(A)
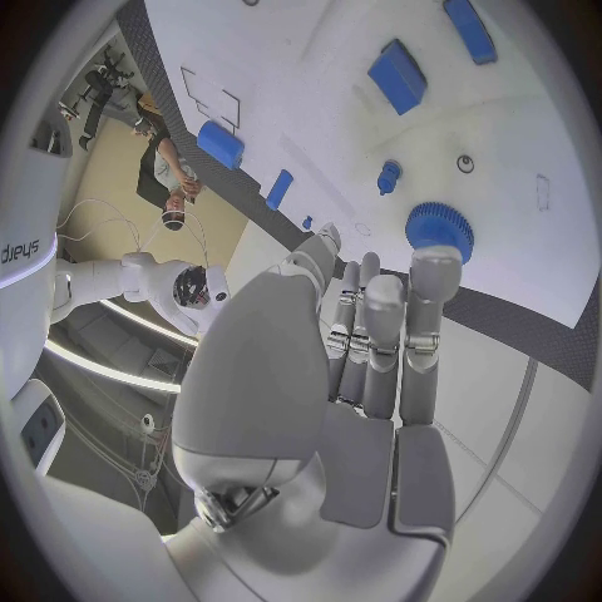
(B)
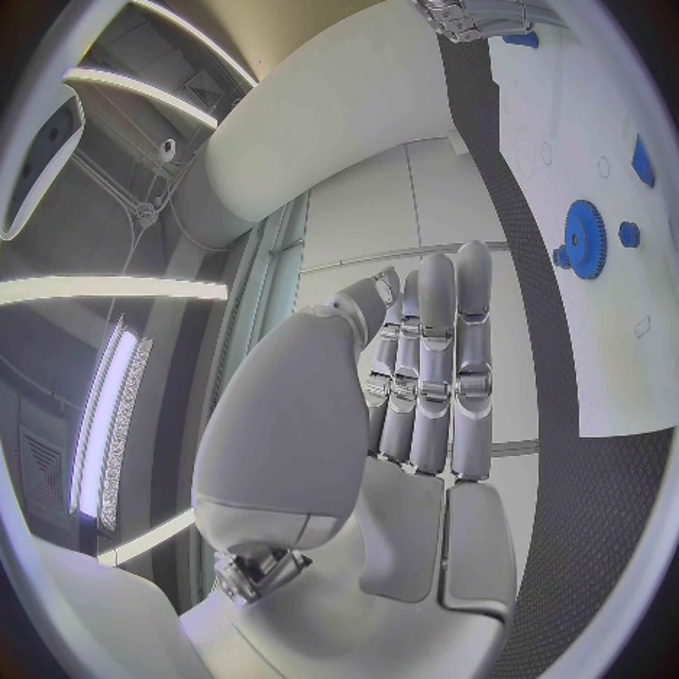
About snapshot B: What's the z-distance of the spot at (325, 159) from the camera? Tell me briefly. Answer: Roughly 45.5 in from the viewpoint.
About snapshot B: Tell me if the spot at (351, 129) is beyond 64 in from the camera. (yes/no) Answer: No
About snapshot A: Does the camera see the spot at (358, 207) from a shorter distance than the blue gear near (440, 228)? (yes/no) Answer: No
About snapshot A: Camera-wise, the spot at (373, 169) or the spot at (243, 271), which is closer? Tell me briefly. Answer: The spot at (373, 169) is the nearer one.
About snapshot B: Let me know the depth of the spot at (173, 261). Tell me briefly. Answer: 49.3 in, roughly.
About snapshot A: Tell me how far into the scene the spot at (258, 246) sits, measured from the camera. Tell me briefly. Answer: The camera is 57.9 in from the spot at (258, 246).
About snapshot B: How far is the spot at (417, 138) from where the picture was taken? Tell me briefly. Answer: About 41.6 in.
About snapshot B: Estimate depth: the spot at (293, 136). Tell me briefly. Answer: I'd say 38.9 in.
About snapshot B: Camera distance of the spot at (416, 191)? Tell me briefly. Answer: 44.5 in from the camera.
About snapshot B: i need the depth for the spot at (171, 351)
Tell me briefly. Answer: 49.2 in, roughly.
